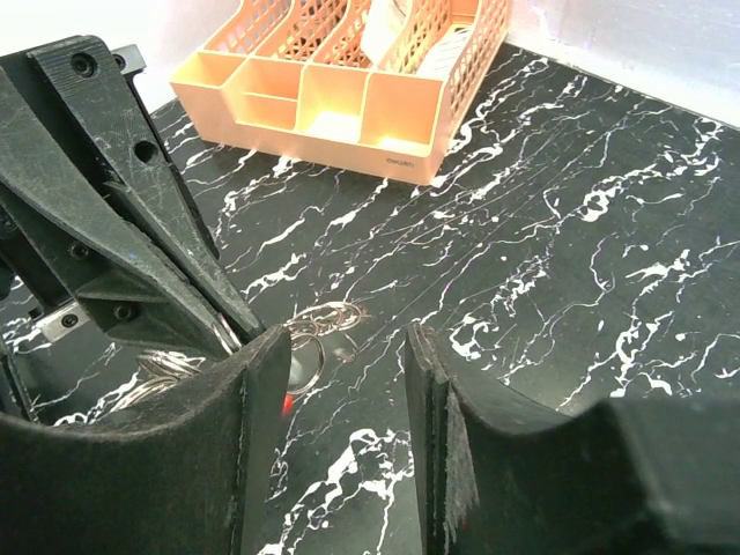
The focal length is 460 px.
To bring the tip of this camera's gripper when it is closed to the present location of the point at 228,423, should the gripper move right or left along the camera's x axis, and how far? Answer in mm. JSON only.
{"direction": "left", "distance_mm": 19}

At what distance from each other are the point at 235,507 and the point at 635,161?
0.513m

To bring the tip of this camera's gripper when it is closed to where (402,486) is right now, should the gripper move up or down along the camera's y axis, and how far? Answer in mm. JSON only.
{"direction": "down", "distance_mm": 133}

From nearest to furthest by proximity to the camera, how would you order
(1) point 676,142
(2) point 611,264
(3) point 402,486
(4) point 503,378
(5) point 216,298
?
(5) point 216,298
(3) point 402,486
(4) point 503,378
(2) point 611,264
(1) point 676,142

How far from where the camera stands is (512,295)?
0.404 metres

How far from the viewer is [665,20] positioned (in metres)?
0.487

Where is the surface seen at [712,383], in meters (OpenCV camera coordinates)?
(0.257, 0.076, 0.338)

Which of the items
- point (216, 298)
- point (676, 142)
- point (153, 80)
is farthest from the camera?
point (153, 80)

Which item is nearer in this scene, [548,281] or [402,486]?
[402,486]

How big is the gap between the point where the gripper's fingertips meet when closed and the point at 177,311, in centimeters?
5.9

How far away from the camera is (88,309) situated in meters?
0.174

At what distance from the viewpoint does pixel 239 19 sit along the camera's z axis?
0.594 m

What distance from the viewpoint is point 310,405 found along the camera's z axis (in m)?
0.377

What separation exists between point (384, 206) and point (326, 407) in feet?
0.727

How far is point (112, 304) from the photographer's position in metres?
0.179

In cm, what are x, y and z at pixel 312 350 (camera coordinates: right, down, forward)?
(-5.2, 6.1, 40.5)

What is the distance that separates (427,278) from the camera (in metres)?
0.428

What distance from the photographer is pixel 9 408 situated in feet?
1.378

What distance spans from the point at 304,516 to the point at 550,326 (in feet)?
0.808

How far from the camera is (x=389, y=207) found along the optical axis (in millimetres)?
485

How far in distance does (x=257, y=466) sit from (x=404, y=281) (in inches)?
13.04

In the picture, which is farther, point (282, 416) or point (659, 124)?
point (659, 124)

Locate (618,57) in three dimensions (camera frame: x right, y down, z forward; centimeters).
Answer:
(30.0, -27.2, 54.5)

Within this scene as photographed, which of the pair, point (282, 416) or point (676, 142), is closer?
point (282, 416)

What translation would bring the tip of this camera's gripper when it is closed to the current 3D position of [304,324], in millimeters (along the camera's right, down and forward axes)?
(-53, 22, 272)

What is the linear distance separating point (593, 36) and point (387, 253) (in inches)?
15.37

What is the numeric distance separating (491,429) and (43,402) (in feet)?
1.603
